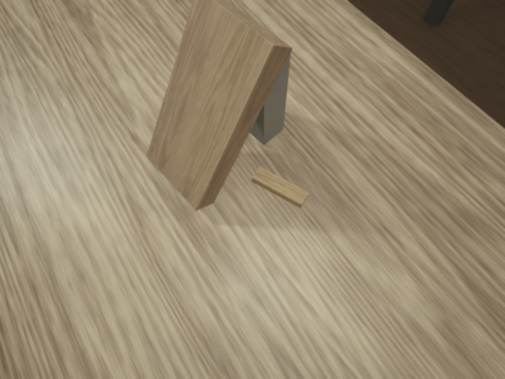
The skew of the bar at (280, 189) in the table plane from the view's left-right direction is 32 deg.
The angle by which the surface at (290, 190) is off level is 0 deg.
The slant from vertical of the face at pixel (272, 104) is 0 deg.
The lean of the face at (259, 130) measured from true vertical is 0 deg.
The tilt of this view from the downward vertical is 24 deg.
